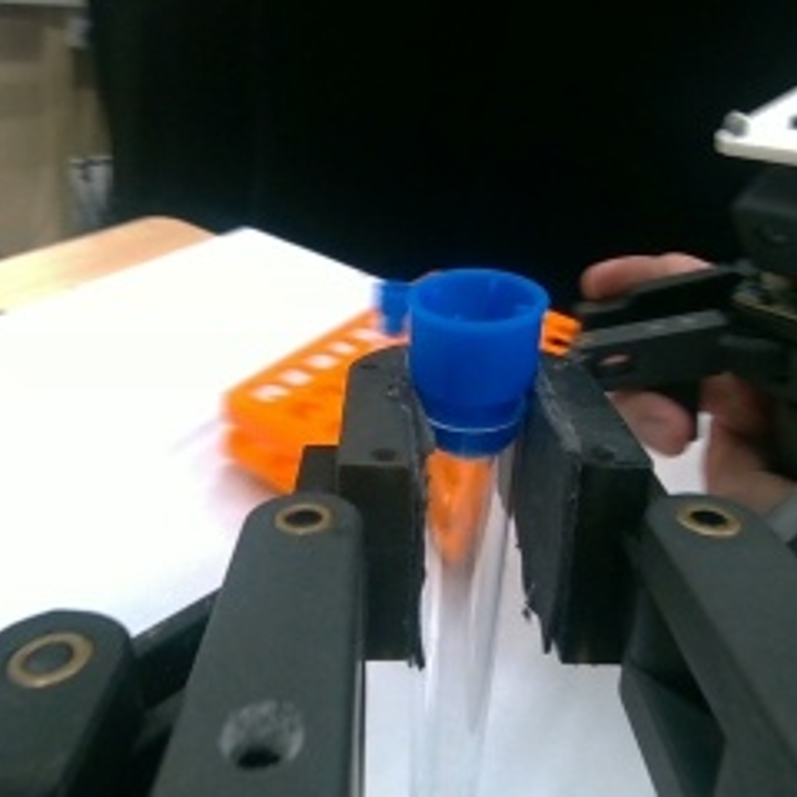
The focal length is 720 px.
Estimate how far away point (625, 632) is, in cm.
8.2
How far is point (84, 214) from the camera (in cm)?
176.8
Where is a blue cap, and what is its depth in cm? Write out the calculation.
Location: (493, 363)
Endpoints: (478, 270), (478, 453)
Span in the image = 453 - 270 = 183 px
Real span ≈ 2.5 cm
Depth = focal length · real span / span in the image = 720 · 2.5 / 183 = 9.8 cm
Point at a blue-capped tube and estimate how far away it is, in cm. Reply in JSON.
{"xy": [479, 413], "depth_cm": 9.6}
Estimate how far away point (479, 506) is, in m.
0.101
